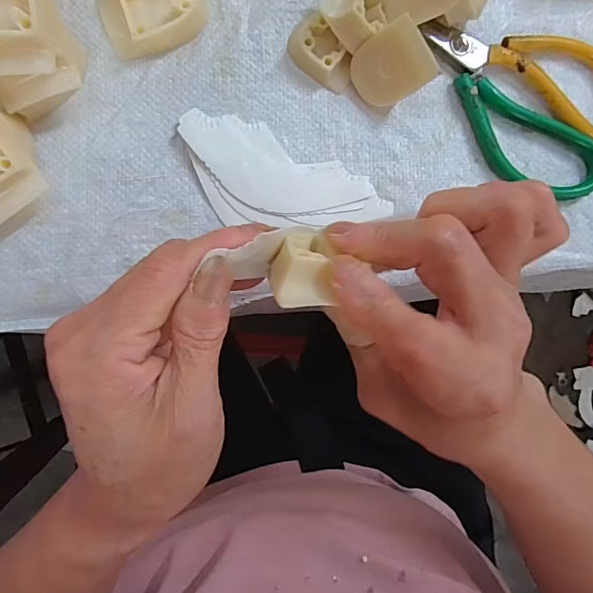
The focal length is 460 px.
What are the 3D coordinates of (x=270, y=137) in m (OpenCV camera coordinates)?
(-0.017, -0.099, 0.272)

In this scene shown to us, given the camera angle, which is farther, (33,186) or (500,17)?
(500,17)

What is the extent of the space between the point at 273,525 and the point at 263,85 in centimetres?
25.7

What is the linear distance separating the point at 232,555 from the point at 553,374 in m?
1.010

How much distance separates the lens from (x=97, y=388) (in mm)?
141

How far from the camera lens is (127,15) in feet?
0.802

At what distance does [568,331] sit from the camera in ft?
3.547

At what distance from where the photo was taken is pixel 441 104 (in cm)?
28.6

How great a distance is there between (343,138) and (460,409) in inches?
7.30

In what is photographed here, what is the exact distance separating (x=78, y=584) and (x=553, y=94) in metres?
0.354

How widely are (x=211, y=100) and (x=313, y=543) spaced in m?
0.257

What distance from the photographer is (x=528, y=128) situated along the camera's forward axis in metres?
0.290

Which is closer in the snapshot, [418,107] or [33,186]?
[33,186]

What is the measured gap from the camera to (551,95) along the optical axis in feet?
0.934

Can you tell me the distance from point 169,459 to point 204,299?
5.3 centimetres

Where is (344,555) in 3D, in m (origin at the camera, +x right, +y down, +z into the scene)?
(0.024, 0.133, 0.262)

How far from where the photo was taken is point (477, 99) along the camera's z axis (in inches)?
10.95

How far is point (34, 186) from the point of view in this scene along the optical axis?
23.7 centimetres

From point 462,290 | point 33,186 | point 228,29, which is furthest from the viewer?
point 228,29

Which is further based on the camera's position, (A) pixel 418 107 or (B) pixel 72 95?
(A) pixel 418 107

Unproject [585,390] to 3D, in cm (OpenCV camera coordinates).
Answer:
(64.4, 20.0, 110.3)

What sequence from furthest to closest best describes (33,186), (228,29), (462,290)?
1. (228,29)
2. (33,186)
3. (462,290)

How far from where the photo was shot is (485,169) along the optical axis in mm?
290
